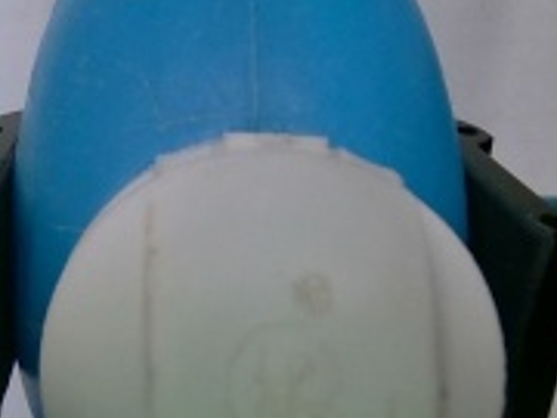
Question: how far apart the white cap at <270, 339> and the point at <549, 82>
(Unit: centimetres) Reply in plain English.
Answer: Best guess: 29.1 centimetres.

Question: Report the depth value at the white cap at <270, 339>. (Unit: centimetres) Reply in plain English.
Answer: The camera is 5.6 centimetres from the white cap at <270, 339>.

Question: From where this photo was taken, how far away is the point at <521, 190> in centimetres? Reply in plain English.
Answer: It's 9.5 centimetres away.

